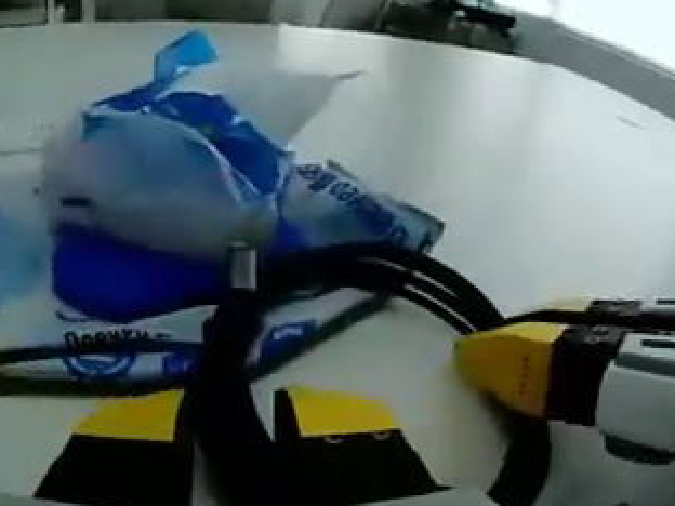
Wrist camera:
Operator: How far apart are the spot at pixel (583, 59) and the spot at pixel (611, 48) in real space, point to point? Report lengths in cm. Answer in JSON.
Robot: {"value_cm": 15.6}
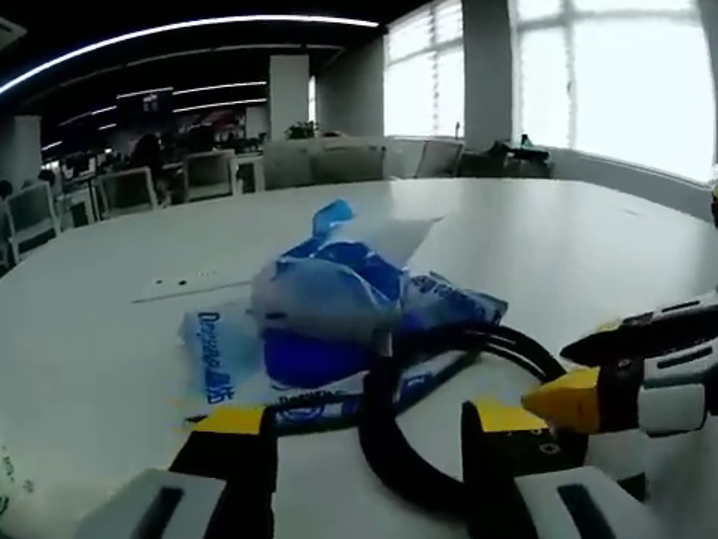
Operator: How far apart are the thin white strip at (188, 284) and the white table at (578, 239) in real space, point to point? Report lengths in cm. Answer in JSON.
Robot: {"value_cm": 58.9}
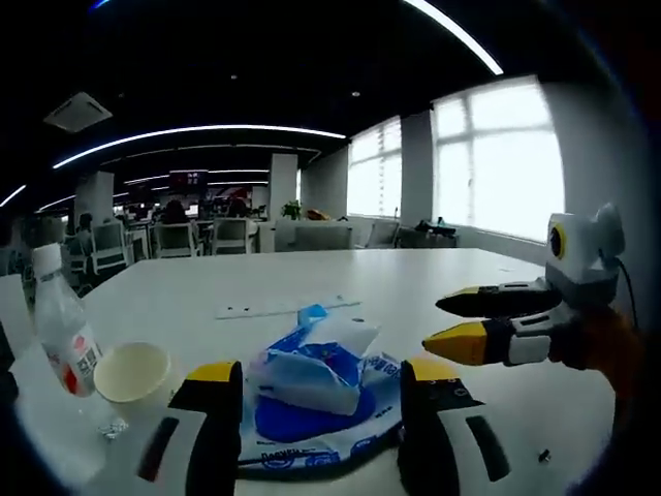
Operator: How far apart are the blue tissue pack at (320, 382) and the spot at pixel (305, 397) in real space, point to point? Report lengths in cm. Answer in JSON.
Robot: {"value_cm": 2.2}
